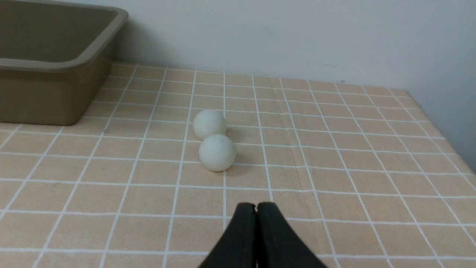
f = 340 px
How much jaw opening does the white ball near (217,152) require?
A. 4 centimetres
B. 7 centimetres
A. 4 centimetres
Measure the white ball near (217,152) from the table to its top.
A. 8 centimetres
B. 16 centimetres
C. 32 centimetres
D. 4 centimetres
D. 4 centimetres
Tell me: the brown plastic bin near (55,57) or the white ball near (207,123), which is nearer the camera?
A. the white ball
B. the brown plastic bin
A. the white ball
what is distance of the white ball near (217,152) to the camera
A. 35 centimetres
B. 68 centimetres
A. 35 centimetres
